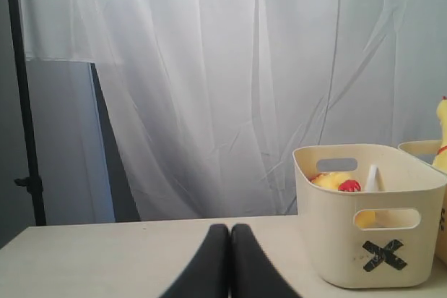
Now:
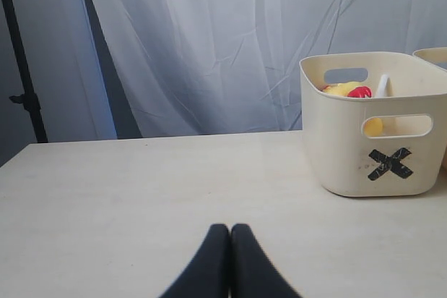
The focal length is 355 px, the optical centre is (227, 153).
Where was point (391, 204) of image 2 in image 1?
[388, 297]
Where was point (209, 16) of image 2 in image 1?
[209, 108]
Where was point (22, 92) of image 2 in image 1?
[27, 175]
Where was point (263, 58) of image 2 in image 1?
[259, 145]
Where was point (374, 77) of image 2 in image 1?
[363, 167]
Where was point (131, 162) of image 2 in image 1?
[128, 247]
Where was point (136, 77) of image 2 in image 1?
[138, 160]
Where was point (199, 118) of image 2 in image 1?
[197, 200]
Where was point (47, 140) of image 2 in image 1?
[45, 223]
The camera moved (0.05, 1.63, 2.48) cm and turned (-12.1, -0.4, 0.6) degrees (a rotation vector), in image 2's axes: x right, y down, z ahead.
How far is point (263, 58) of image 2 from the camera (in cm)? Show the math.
In image 1: (259, 145)
Lens distortion: small
Without the rotation = (259, 145) rotated by (12.1, 0.4, -0.6) degrees = (262, 68)
Shift in y = 68 − 58 = 10 px
Pixels from centre = 68 − 153 = -85 px
Depth = (focal length × move down − pixels from centre × move ahead) / shift = (355 × 1.63 − (-85) × 2.48) / 10 = (578.65 − (-210.8)) / 10 = 789.45 / 10 = 78.9 cm
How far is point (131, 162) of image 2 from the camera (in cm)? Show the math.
In image 1: (128, 247)
Lens distortion: small
Without the rotation = (128, 247) rotated by (12.1, 0.4, -0.6) degrees = (134, 171)
Shift in y = 171 − 162 = 9 px, too small to triangulate
Depth ≈ 62.3 cm
